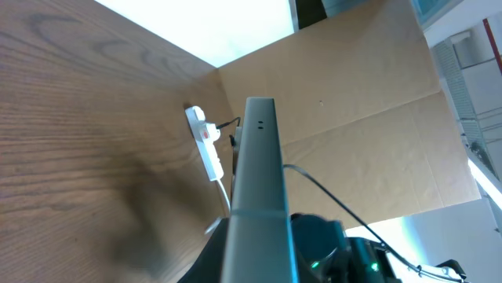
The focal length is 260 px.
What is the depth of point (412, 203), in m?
0.936
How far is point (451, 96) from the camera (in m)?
3.035
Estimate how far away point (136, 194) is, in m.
0.419
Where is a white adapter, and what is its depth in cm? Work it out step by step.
Pixel: (206, 134)
Edge pixels: (196, 106), (222, 176)
Size in pixels = √((222 - 196)² + (176 - 106)²) = 75 px
Physical size ≈ 20.7 cm
Distance from the camera = focal length · physical size / size in pixels = 260 · 20.7 / 75 = 71.8 cm
